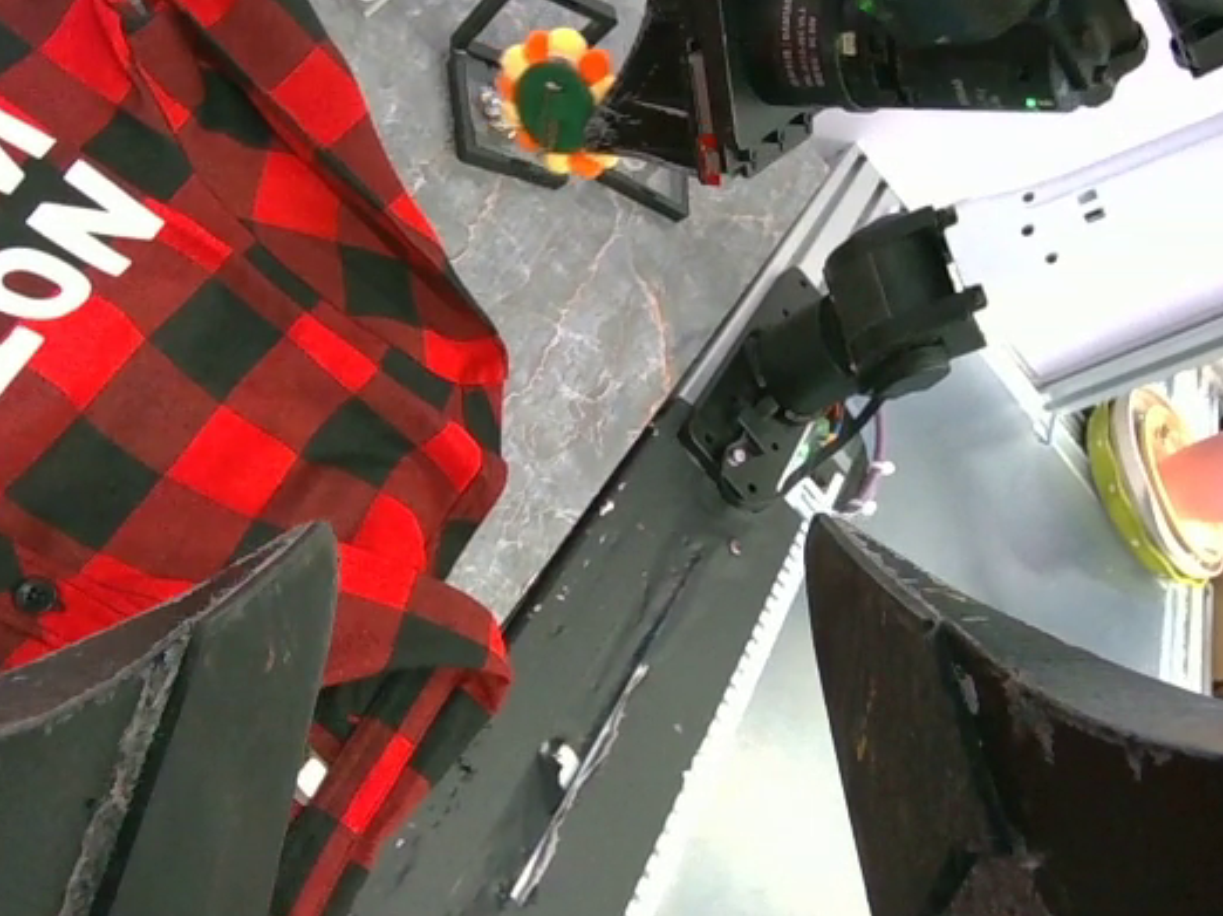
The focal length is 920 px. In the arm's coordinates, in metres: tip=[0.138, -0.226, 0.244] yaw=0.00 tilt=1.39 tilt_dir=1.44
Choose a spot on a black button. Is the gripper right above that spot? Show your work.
Black button: pixel (33, 593)
Spot straight below the gripper: (194, 726)
Offset right in the picture ≈ -0.060 m
Offset up in the picture ≈ 0.037 m
Picture right, in the arm's axes = (cos(yaw), sin(yaw)) = (cos(0.00), sin(0.00)) = (1.000, 0.000)
Picture up, in the arm's axes = (-sin(yaw), cos(yaw)) = (0.000, 1.000)
Move = offset right × picture right + offset up × picture up = -0.060 × (1.000, 0.000) + 0.037 × (0.000, 1.000) = (-0.060, 0.037) m
Goal = tip + move = (0.138, -0.226) + (-0.060, 0.037) = (0.078, -0.189) m
Distance to move = √((-0.060)² + 0.037²) = 0.070 m
Lined up (within 0.02 m)? 0.070 ≥ 0.02, so no
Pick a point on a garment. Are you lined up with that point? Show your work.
Garment: pixel (148, 324)
Spot straight below the gripper: (194, 726)
Offset right in the picture ≈ -0.046 m
Offset up in the picture ≈ 0.143 m
Picture right, in the arm's axes = (cos(yaw), sin(yaw)) = (cos(0.00), sin(0.00)) = (1.000, 0.000)
Picture up, in the arm's axes = (-sin(yaw), cos(yaw)) = (0.000, 1.000)
Move = offset right × picture right + offset up × picture up = -0.046 × (1.000, 0.000) + 0.143 × (0.000, 1.000) = (-0.046, 0.143) m
Goal = tip + move = (0.138, -0.226) + (-0.046, 0.143) = (0.092, -0.083) m
Distance to move = √((-0.046)² + 0.143²) = 0.150 m
Lined up (within 0.02 m)? 0.150 ≥ 0.02, so no
